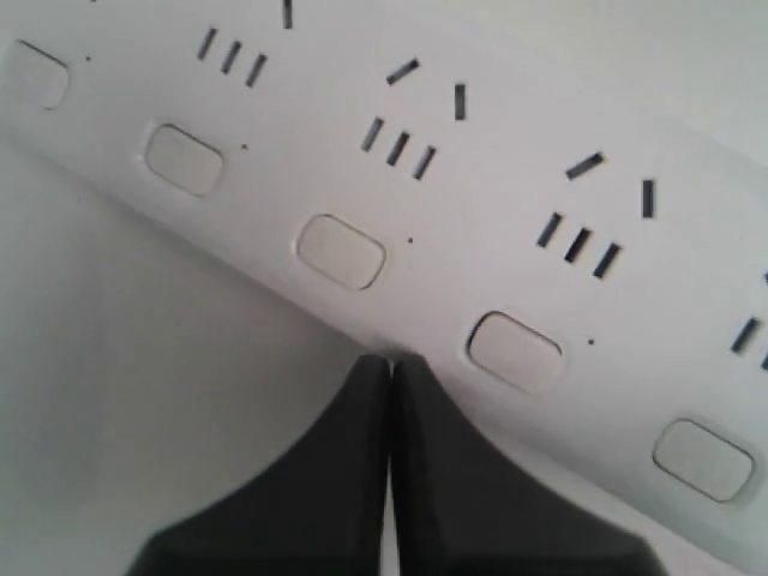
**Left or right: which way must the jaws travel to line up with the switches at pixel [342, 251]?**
Left for the switches at pixel [342, 251].

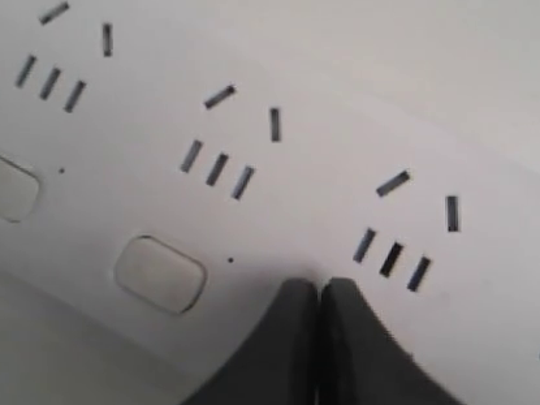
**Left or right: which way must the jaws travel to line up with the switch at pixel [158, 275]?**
Left for the switch at pixel [158, 275].

